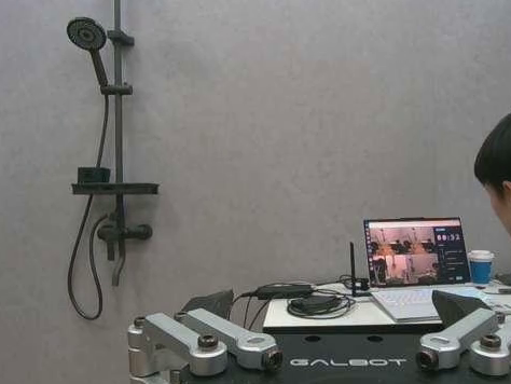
the open laptop real width (cm) = 34
farther object (the open laptop | the white desk) = open laptop
true distance the white desk to the open laptop (cm) = 45
